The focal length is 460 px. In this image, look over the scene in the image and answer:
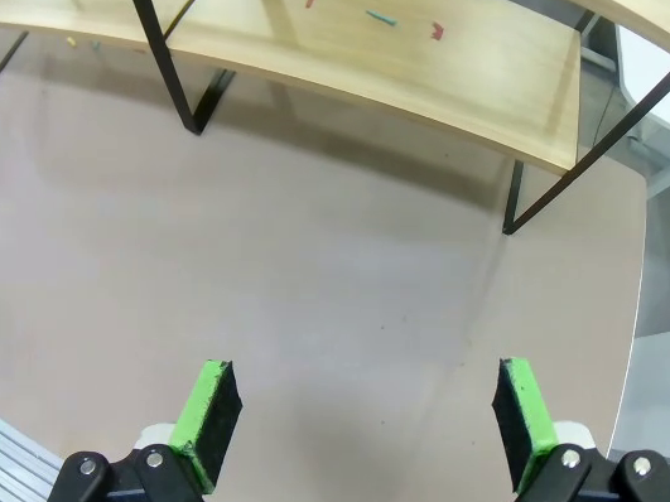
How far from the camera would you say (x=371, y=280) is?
496mm

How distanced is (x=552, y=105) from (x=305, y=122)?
0.955ft

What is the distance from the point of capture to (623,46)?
63.3 centimetres

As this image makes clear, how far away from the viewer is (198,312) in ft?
1.575

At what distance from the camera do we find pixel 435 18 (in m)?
0.406

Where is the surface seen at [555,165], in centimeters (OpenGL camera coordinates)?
(19.3, 7.5, -36.4)

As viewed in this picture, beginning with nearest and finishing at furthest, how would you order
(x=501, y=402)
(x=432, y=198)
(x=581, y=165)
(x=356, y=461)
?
(x=501, y=402), (x=581, y=165), (x=356, y=461), (x=432, y=198)

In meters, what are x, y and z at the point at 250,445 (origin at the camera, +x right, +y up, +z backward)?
(-0.090, -0.203, -0.443)

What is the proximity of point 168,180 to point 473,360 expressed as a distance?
40.8 centimetres

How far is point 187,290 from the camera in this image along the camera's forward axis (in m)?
0.485

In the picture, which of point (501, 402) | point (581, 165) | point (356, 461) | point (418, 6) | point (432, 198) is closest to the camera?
point (501, 402)

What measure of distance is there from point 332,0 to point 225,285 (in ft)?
1.045

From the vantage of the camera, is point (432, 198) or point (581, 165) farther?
point (432, 198)

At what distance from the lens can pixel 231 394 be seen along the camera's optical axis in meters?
0.129

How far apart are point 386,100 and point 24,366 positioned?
0.503 m

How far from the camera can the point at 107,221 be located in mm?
503

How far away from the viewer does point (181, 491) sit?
0.260 feet

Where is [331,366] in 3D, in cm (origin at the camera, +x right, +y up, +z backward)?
(-0.5, -12.1, -46.9)

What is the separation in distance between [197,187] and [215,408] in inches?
17.33

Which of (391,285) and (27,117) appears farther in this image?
(27,117)

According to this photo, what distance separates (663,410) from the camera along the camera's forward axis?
1042 millimetres

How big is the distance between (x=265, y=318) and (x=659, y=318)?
1.595 m

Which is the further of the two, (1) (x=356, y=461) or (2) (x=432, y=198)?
(2) (x=432, y=198)
